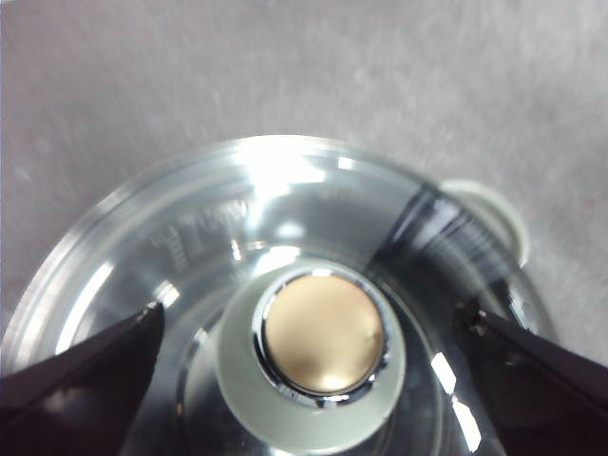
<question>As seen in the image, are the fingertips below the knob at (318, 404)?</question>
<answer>no</answer>
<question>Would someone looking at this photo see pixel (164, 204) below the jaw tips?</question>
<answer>no</answer>
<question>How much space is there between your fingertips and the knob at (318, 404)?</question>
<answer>~2.9 cm</answer>
